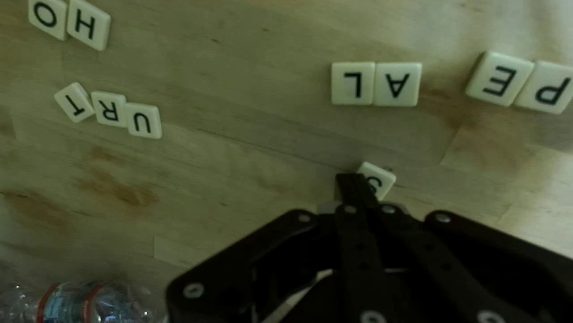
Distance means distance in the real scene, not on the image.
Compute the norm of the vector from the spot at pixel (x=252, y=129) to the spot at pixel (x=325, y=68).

about 0.050m

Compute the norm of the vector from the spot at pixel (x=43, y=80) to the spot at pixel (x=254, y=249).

about 0.169m

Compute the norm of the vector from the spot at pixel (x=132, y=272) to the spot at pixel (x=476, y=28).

about 0.276m

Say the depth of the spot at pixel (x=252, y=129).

about 0.173m

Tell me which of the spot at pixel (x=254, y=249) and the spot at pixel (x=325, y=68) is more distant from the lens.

the spot at pixel (x=325, y=68)

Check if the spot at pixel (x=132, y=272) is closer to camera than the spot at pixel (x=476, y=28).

no

